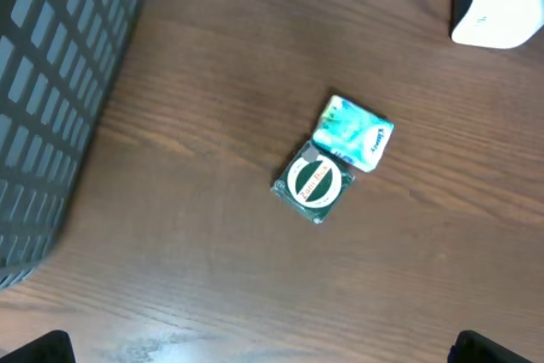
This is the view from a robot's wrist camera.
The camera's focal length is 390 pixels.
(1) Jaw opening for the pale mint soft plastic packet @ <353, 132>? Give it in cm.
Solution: 7.2 cm.
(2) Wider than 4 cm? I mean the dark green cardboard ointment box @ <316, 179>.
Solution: Yes.
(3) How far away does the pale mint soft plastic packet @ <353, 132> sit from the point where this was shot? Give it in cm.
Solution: 40.1 cm.
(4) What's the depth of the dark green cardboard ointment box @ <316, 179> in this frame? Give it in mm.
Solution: 400 mm.
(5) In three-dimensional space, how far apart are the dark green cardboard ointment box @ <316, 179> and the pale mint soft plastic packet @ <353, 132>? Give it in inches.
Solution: 2.4 in.
